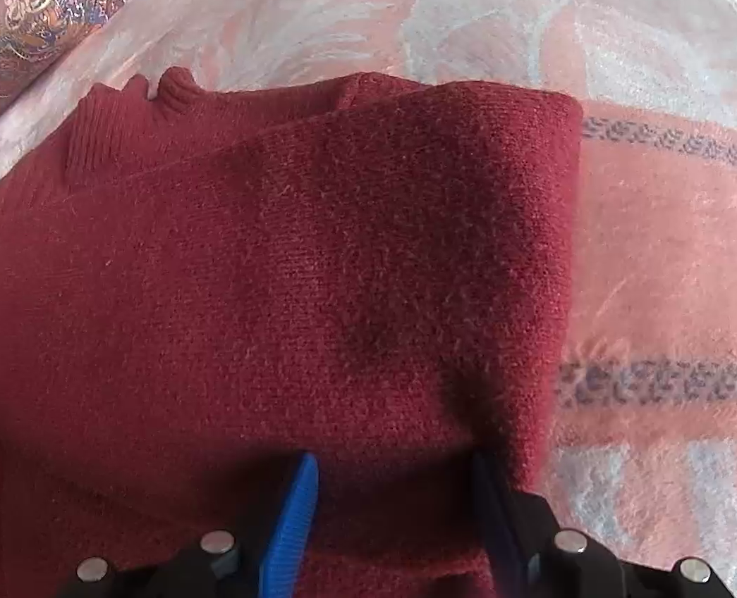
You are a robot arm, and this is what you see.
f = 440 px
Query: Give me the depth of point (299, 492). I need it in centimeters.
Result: 9.8 centimeters.
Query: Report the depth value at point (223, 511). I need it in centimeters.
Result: 11.9 centimeters.
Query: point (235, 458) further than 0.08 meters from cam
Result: Yes.
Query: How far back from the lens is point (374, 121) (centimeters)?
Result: 14.6 centimeters.
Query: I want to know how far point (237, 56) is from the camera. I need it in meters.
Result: 0.240 meters.
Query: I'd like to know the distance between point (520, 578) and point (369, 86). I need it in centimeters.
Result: 17.7 centimeters.
